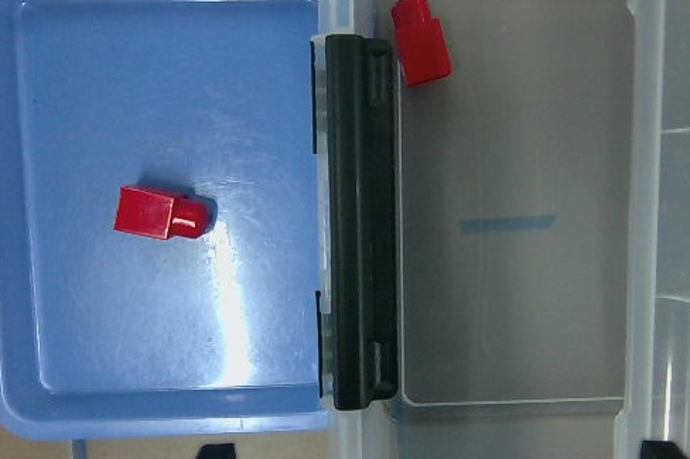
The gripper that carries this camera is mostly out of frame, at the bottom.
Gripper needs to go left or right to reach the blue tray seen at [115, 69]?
Left.
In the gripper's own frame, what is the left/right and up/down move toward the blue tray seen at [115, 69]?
Left 209mm, up 127mm.
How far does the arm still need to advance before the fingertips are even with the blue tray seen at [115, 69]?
320mm.
